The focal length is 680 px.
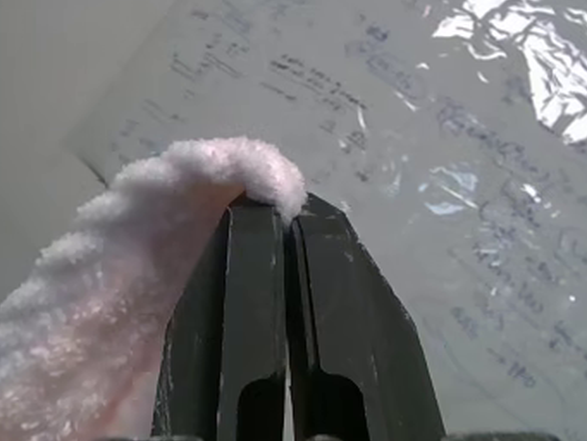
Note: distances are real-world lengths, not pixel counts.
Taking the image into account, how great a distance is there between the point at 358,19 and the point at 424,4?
11.9 cm

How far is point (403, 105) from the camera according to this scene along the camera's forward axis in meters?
1.221

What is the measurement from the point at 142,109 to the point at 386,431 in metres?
1.323

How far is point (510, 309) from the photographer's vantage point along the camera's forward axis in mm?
1157

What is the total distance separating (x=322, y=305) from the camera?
9.2cm

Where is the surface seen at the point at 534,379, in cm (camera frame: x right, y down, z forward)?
(37.3, 24.7, 113.9)

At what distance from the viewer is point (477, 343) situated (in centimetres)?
116.3

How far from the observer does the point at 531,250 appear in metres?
1.160

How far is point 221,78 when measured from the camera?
4.272 feet

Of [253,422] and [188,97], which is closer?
[253,422]

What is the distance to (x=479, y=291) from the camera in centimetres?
117.0

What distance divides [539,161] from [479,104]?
13.6cm

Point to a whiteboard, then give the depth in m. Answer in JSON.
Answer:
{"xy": [474, 133], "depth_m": 1.193}

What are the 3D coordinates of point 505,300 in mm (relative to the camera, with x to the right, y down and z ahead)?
(339, 127, 1161)

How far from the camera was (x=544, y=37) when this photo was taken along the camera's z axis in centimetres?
118.6

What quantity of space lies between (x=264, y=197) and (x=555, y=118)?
3.775 ft

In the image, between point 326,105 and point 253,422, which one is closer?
point 253,422
